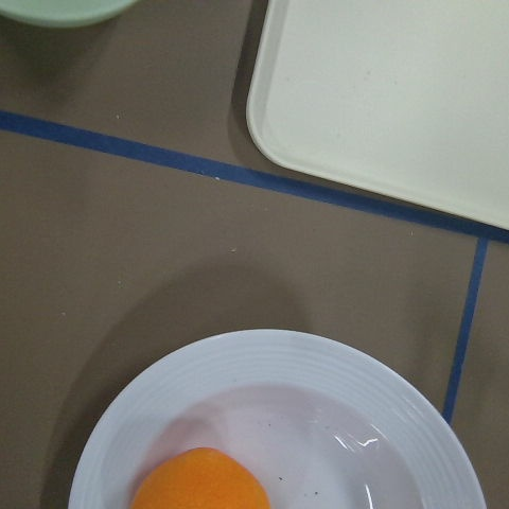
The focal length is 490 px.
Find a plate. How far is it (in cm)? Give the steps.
Location: (331, 429)
Endpoints: (100, 419), (442, 419)
Size in pixels = 442 - 100 = 342 px
Actual size ≈ 22.1 cm
Distance from the camera = focal length * actual size / size in pixels = 490 * 22.1 / 342 = 31.7 cm
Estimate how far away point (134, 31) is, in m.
0.28
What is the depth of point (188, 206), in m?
0.30
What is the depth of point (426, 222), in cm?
34.6
